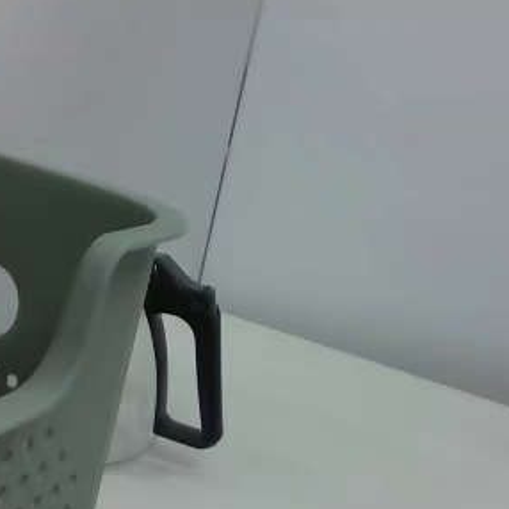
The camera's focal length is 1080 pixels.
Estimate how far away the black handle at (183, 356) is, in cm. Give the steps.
Actual size ~ 10.1 cm
Endpoints: (181, 268), (186, 443)
Size in the image = sqrt((186 - 181)**2 + (443 - 268)**2) = 175 px
Depth = focal length * actual size / size in the image = 1080 * 10.1 / 175 = 62.3 cm
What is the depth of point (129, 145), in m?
0.790
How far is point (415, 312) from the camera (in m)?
0.910
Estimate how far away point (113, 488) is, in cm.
57.3
